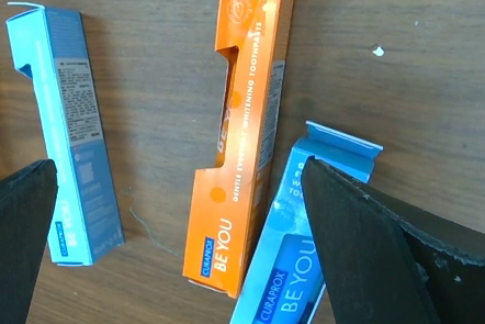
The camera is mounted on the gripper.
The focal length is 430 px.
**Pushing the light blue carton at (47,37) leftward: does that bring it nearer the image centre? Answer in JSON.**
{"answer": "no"}

**If this photo were flipped top-to-bottom, on which side of centre would the light blue carton at (47,37) be: left or right? Answer in JSON.**
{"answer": "left"}

